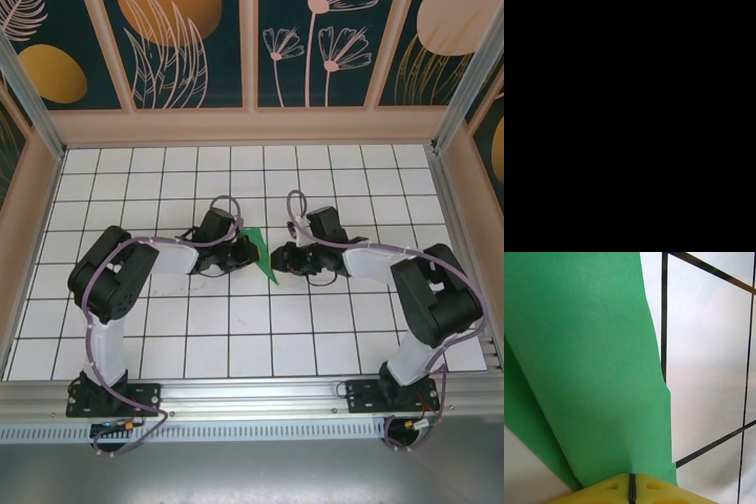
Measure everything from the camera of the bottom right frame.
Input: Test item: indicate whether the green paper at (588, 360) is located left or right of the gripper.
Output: left
